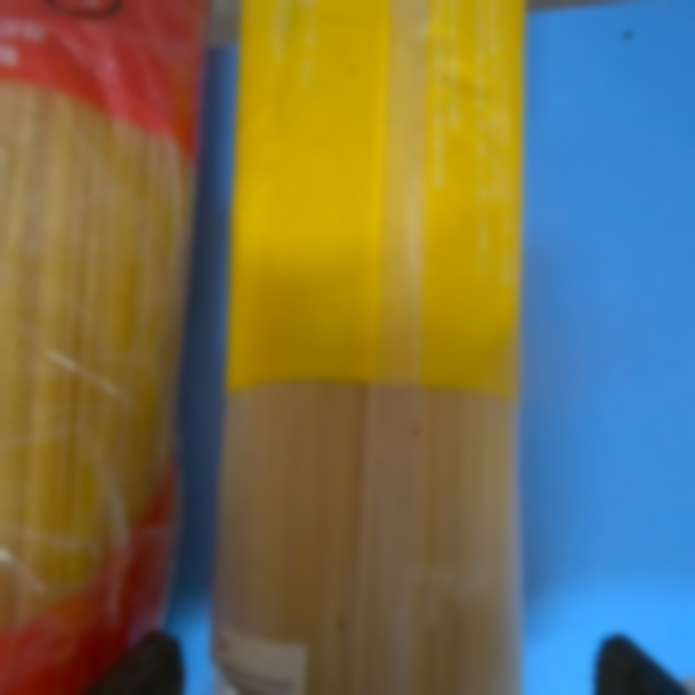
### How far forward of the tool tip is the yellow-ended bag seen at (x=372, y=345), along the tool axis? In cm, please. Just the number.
3.7

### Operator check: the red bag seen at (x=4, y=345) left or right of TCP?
left

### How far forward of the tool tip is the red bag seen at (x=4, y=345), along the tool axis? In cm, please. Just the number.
2.8

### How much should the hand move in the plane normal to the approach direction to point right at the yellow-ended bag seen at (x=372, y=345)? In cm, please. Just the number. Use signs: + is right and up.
-0.3, 5.1

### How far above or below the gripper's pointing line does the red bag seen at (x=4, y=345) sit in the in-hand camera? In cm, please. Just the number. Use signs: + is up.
5.5

